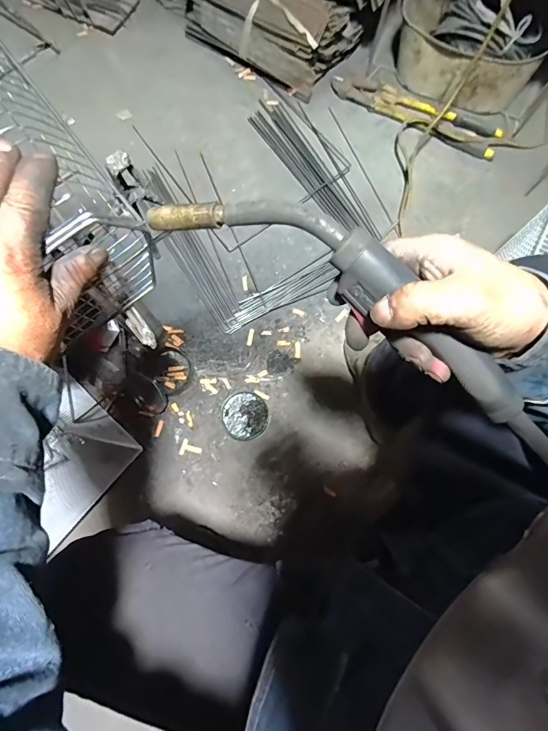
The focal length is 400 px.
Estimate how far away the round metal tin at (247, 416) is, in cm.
81.3
